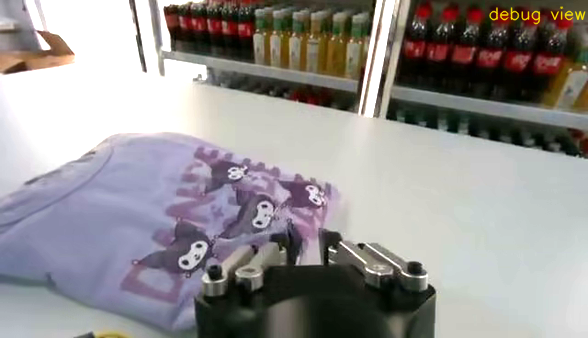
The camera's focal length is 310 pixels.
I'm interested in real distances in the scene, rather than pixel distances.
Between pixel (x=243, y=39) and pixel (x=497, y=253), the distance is 1.121 metres.
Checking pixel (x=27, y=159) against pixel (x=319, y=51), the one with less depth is pixel (x=27, y=159).
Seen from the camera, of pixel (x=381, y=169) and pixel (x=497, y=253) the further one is pixel (x=381, y=169).
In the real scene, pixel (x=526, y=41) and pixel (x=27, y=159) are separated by 1.112 metres, point to point.
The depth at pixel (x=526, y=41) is 0.823 metres.
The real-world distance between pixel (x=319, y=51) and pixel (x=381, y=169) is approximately 0.783 metres.
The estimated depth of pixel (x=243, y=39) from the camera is 1.156 metres.
